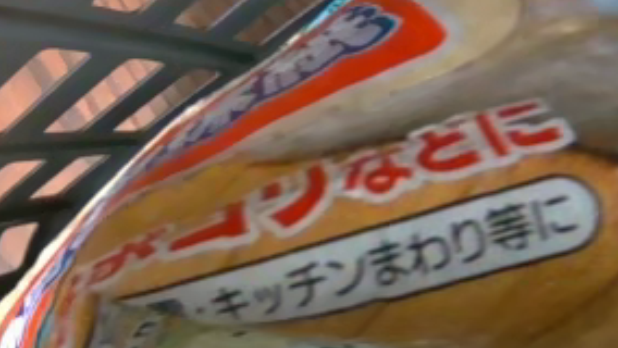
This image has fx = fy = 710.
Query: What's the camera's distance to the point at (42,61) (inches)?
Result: 4.5 inches
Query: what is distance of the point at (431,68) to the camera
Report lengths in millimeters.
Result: 75 millimeters
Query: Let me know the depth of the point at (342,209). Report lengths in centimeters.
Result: 6.4 centimeters
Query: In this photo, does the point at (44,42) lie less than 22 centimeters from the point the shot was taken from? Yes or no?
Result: Yes
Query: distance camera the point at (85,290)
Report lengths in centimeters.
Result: 6.7 centimeters
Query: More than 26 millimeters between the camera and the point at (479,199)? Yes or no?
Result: Yes
